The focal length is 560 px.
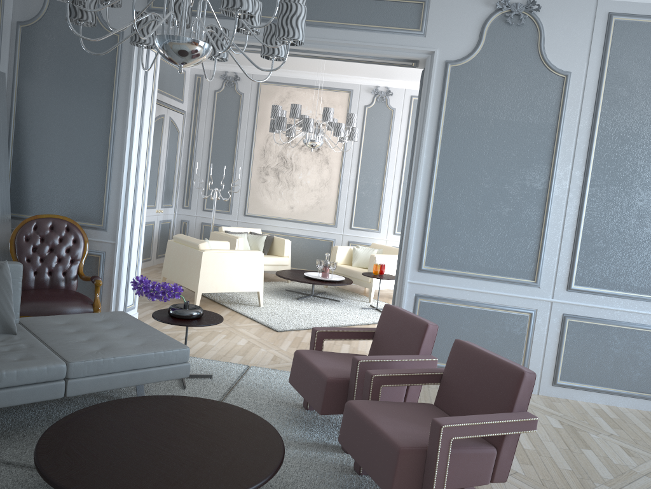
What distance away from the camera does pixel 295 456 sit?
8.41 ft

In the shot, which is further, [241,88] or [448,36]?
[241,88]

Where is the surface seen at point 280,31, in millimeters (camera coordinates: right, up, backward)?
(-176, 787, -2188)

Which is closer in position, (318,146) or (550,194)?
(550,194)

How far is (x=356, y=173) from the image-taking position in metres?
7.55

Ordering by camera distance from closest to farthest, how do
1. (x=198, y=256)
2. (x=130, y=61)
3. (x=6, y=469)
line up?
(x=6, y=469)
(x=130, y=61)
(x=198, y=256)

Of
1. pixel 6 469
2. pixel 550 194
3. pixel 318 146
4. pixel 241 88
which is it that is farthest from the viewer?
pixel 241 88

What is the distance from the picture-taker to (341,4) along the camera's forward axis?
3.86 metres

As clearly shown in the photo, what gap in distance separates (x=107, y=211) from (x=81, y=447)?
8.10ft

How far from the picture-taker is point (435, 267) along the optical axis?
3.90 metres

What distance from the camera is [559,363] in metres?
3.84

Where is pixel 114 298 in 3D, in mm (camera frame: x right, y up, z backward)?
(-1569, -472, -4183)

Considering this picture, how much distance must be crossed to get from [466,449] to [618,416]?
2.08 metres

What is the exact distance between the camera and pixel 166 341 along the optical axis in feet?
9.41

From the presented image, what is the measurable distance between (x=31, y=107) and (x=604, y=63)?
158 inches

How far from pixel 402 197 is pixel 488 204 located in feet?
12.1

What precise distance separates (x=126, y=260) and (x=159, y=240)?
3.22m

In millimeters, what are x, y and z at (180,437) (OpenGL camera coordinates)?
(-547, -764, -2130)

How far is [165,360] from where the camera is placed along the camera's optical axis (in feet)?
8.96

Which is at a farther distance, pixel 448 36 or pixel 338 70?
pixel 338 70

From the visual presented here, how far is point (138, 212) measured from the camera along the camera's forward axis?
4.31 meters

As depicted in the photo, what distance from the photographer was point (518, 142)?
12.4 feet

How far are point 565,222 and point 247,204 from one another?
4.78 meters
